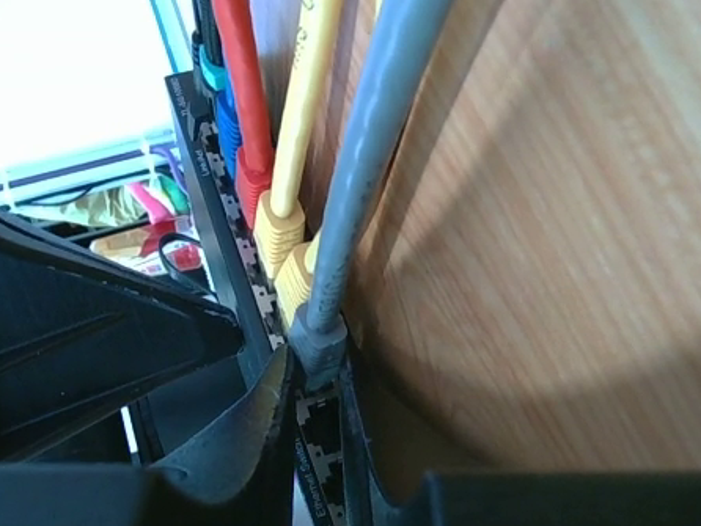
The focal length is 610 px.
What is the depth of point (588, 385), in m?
0.062
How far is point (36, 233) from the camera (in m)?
0.165
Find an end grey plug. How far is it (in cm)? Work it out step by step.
Location: (319, 350)
Edge pixels: (294, 352), (346, 332)
Span in pixels = √((346 - 294)² + (352 - 332)²) = 56 px
Actual span ≈ 1.2 cm
Distance from the camera = focal length × actual span / span in pixels = 610 × 1.2 / 56 = 13.1 cm
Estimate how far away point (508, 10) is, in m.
0.057
